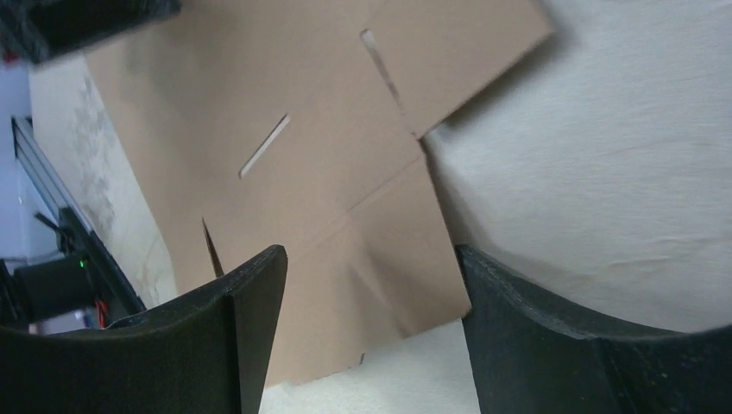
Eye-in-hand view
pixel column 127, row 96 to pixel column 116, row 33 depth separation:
113 millimeters
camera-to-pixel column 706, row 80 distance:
99 millimeters
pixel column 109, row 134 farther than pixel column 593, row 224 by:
228 millimeters
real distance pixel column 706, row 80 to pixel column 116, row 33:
249 millimeters
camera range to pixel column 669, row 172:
107 millimeters
